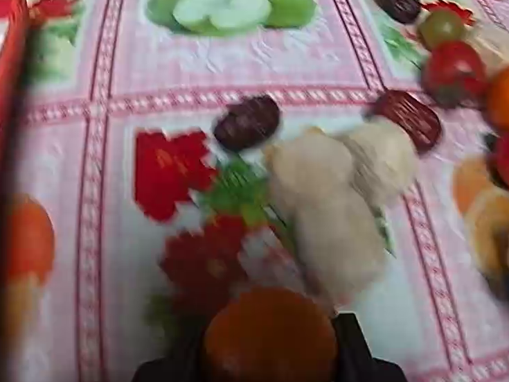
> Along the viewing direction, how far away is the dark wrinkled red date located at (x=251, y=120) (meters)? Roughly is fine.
Roughly 0.15 m.
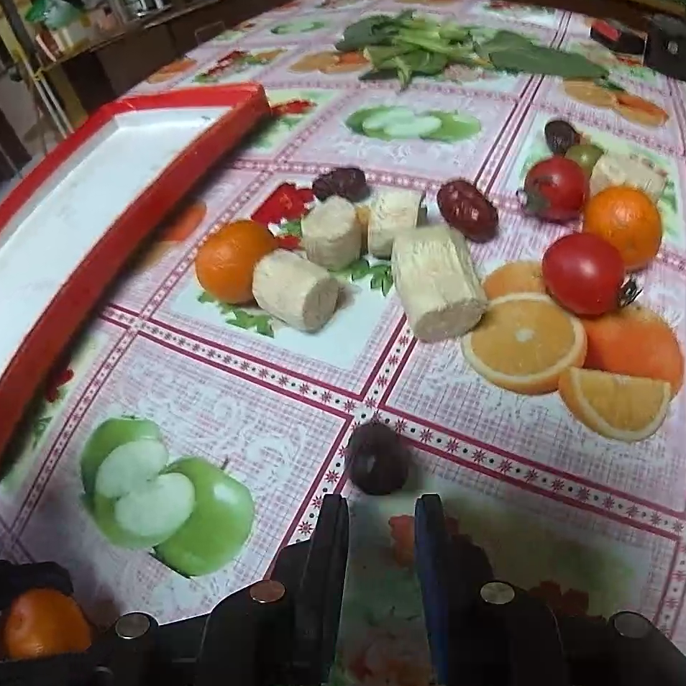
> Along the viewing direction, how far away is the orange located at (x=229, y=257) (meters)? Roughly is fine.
Roughly 0.16 m.
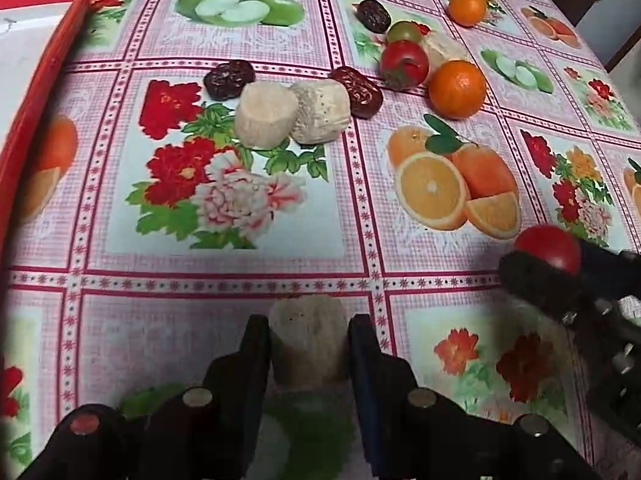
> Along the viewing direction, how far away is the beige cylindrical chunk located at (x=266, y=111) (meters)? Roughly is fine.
Roughly 0.15 m.
